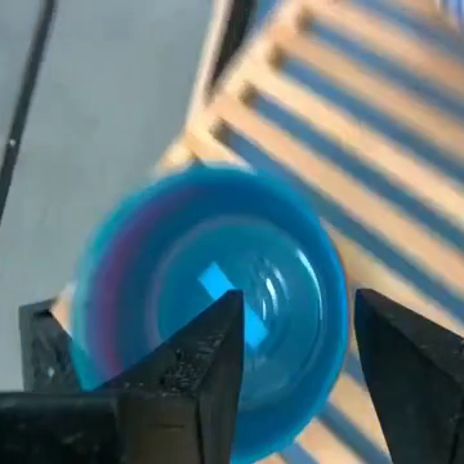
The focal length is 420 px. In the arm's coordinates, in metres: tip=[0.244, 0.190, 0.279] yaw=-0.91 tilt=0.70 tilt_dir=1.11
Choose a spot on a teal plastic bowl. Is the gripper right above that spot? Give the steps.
Teal plastic bowl: pixel (186, 286)
Spot straight below the gripper: (340, 323)
Gap right in the picture ≈ -0.077 m
Gap up in the picture ≈ 0.021 m
Picture right, in the arm's axes = (cos(yaw), sin(yaw)) = (cos(-0.91), sin(-0.91)) = (0.614, -0.790)
Picture up, in the arm's axes = (-sin(yaw), cos(yaw)) = (0.790, 0.614)
Move = gap right × picture right + gap up × picture up = -0.077 × (0.614, -0.790) + 0.021 × (0.790, 0.614) = (-0.031, 0.074) m
Target = tip + move = (0.244, 0.190) + (-0.031, 0.074) = (0.213, 0.264) m
Length of the move = √((-0.031)² + 0.074²) = 0.080 m
Lined up (within 0.02 m)? 0.080 ≥ 0.02, so no
